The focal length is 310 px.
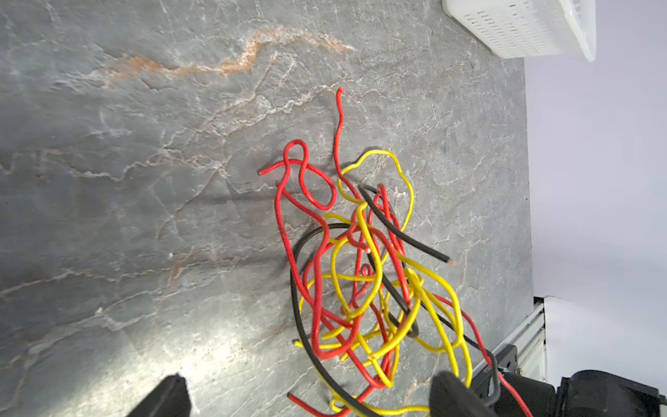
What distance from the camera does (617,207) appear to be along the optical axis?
22.68 inches

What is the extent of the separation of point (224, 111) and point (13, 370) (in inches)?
5.20

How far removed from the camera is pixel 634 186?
0.564 meters

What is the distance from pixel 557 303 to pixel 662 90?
1.202ft

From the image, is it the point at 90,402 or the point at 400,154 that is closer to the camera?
the point at 90,402

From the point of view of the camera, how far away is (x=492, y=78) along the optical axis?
0.477m

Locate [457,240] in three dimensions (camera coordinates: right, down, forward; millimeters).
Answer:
(139, 34, 370)

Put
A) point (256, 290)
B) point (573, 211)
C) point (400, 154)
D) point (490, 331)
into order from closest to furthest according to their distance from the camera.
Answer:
1. point (256, 290)
2. point (400, 154)
3. point (490, 331)
4. point (573, 211)

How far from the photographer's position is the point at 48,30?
109 mm

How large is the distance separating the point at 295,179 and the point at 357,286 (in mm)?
87

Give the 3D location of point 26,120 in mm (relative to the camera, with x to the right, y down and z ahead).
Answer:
(-112, -30, 104)

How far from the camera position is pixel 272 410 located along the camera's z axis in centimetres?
17.6

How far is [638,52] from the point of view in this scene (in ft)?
1.847

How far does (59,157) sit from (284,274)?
0.121m

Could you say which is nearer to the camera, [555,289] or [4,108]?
[4,108]

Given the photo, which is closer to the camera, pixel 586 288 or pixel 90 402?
pixel 90 402

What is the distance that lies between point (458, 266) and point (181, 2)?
0.346 m

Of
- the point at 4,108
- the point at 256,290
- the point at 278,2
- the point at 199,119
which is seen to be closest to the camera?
the point at 4,108

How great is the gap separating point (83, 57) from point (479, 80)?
1.470 ft

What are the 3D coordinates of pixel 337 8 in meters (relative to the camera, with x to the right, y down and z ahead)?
(0.002, -0.136, 0.233)

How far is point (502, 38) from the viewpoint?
0.411m

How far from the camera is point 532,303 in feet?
1.972

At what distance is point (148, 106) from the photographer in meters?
0.134
